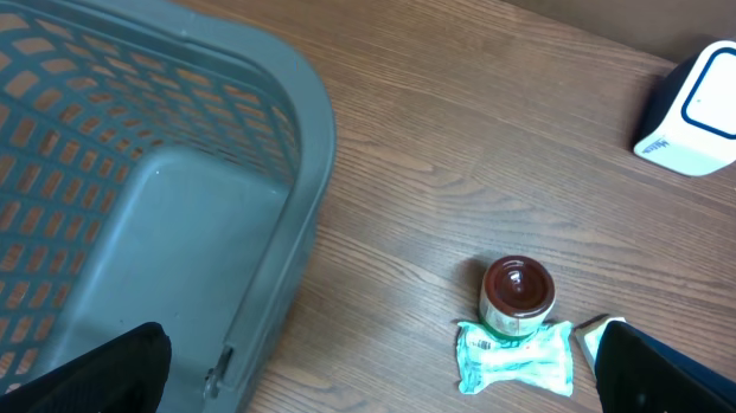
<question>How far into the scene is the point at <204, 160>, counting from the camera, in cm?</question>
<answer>about 45.8 centimeters</answer>
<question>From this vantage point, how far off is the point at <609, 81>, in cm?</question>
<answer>about 49.4 centimeters</answer>
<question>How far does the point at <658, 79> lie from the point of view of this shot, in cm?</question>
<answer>about 49.3 centimeters</answer>
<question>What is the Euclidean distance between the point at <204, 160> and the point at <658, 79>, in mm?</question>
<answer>about 583 millimeters</answer>
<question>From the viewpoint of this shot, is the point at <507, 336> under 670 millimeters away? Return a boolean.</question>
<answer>true</answer>
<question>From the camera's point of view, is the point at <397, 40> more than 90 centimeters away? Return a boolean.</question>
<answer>false</answer>
